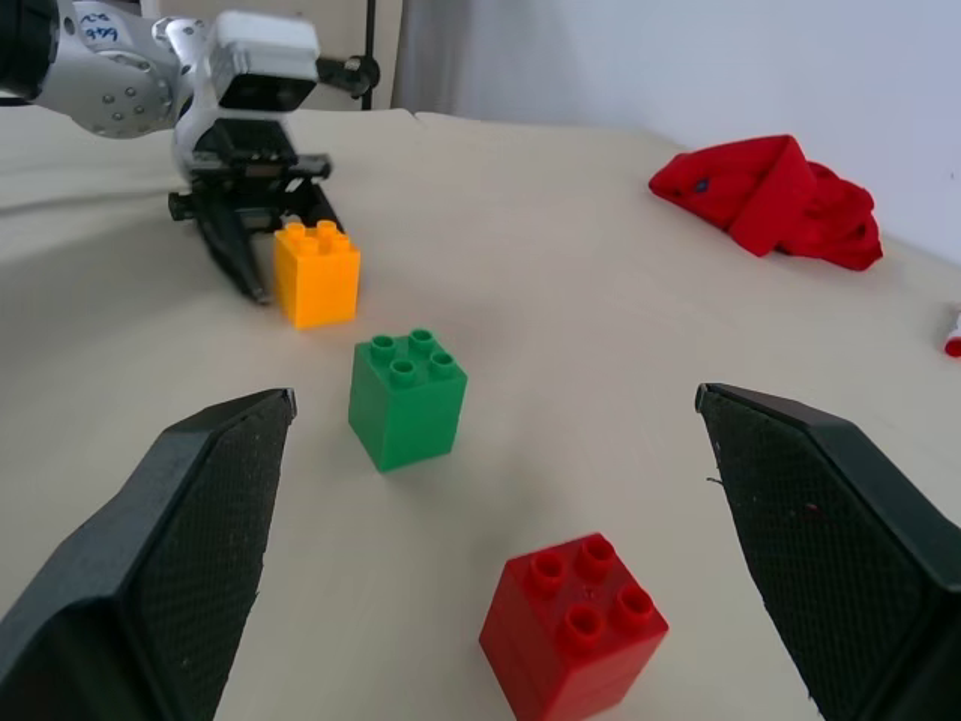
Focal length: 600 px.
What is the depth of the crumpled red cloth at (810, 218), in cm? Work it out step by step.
Real size ≈ 19.2 cm
Edges: (698, 150), (876, 258)
Apparent size = sqrt((876 - 698)^2 + (258 - 150)^2) = 208 px
Distance = focal length * real size / apparent size = 600 * 19.2 / 208 = 55.4 cm
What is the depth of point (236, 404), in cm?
8.7
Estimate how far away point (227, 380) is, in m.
0.25
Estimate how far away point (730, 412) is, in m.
0.09
